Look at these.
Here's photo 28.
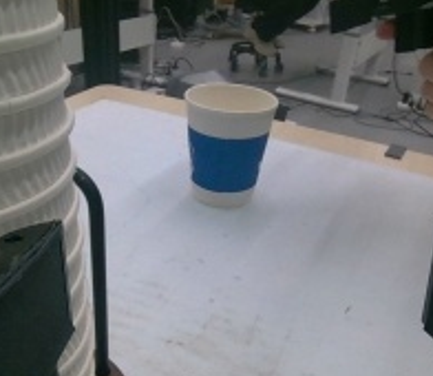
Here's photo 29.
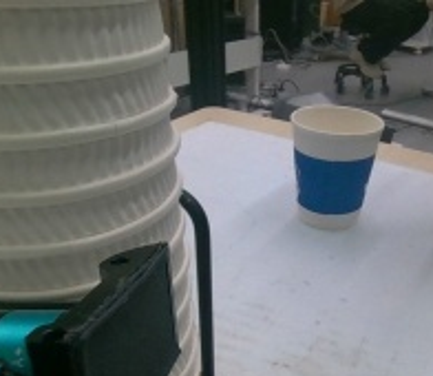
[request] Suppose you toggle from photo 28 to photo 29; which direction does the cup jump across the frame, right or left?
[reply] right
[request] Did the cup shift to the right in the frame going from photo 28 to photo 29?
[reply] yes
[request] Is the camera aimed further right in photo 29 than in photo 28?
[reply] no
